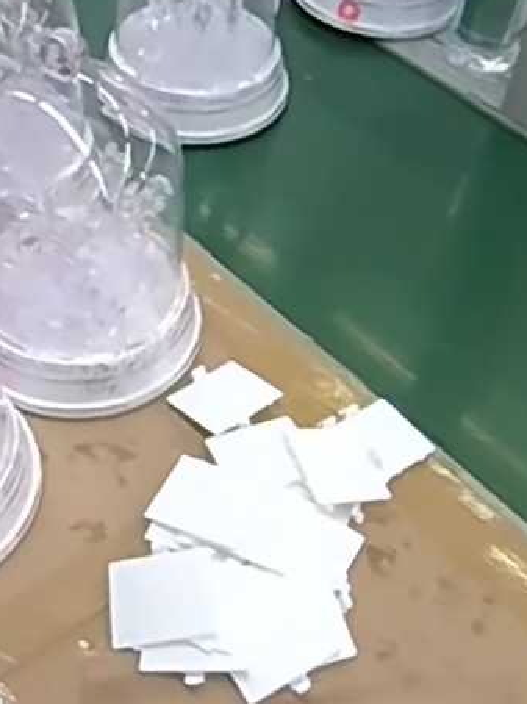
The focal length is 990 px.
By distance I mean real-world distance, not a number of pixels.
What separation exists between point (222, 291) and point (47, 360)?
15.4 centimetres

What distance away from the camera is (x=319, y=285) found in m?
1.07

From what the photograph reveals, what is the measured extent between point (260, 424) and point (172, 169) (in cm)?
15.8

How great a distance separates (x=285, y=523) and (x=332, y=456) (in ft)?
0.18

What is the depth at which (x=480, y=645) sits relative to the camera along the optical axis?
0.53 meters

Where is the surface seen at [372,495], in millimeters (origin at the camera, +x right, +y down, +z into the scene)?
(63, 83, 573)

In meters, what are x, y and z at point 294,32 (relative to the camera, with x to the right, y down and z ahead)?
(0.028, -0.298, 0.951)

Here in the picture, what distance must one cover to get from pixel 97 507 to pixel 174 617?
8.9 cm

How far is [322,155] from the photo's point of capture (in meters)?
1.01

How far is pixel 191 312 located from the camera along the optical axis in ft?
2.09

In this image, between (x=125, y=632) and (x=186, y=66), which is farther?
(x=186, y=66)

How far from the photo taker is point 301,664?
19.65 inches

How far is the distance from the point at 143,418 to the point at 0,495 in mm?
117

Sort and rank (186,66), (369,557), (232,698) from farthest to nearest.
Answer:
(186,66) → (369,557) → (232,698)

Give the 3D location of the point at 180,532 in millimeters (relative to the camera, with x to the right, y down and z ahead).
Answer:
(-45, 99, 535)

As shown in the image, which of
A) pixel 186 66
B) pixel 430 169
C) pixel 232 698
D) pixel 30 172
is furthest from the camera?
pixel 430 169

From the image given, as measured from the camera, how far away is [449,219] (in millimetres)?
1002

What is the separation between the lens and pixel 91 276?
60.0 centimetres

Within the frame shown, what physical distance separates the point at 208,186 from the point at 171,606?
0.44 m

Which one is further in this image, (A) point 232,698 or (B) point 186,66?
(B) point 186,66

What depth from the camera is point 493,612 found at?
21.34 inches

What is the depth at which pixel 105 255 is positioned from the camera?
1.987 feet

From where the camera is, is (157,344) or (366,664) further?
(157,344)
